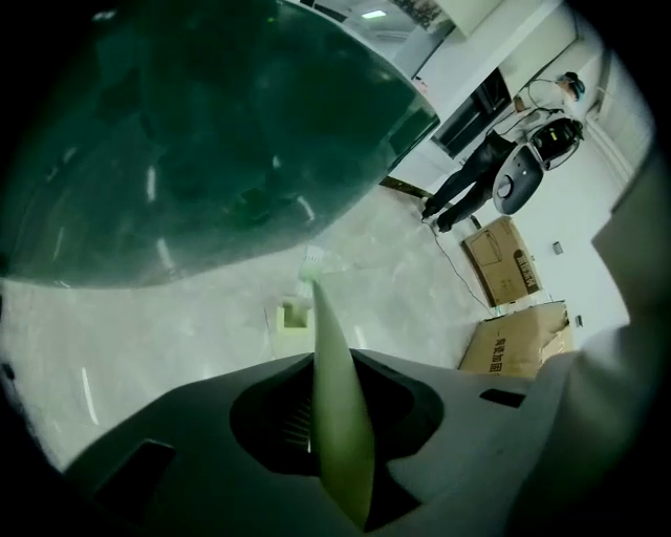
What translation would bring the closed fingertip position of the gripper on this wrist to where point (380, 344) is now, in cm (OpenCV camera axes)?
(15.6, 22.1, 42.8)

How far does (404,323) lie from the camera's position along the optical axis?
0.62 meters

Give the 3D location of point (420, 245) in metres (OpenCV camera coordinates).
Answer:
(0.544, -0.153, 0.929)

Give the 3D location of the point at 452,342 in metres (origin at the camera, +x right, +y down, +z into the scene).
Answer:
(0.658, 0.409, 0.725)

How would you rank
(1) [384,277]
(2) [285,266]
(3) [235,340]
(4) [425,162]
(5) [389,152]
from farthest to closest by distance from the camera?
(4) [425,162] > (1) [384,277] > (2) [285,266] > (3) [235,340] > (5) [389,152]

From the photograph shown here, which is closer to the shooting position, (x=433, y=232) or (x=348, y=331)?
(x=348, y=331)

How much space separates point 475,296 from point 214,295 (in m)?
1.68

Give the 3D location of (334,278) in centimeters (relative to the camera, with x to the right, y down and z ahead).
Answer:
(-0.1, 3.1, 57.0)

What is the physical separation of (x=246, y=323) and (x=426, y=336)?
2.421 feet

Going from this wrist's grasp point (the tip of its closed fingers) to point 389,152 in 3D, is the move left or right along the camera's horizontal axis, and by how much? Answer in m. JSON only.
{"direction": "right", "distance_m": 0.091}

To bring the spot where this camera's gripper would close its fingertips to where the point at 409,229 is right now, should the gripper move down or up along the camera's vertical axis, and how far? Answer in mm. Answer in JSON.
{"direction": "up", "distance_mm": 317}

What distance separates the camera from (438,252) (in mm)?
1015

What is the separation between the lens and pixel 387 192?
1.03m

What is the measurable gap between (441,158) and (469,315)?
114.7 cm

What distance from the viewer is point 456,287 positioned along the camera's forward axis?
95.1 centimetres

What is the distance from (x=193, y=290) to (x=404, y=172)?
1298 mm

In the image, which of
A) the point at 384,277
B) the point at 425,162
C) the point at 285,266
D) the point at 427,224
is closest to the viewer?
the point at 285,266

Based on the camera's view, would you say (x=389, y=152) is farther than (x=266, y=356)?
No

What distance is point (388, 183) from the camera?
3.370 ft

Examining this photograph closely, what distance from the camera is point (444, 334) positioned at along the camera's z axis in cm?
71.6

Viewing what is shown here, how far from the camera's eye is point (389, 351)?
54.2 cm

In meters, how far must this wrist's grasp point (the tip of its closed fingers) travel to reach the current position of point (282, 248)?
0.45

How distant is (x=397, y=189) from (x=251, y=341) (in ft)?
4.32

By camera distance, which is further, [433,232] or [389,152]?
[433,232]

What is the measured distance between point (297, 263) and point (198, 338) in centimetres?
37.0

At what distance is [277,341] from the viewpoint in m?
0.41

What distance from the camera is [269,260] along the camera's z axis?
19.36 inches
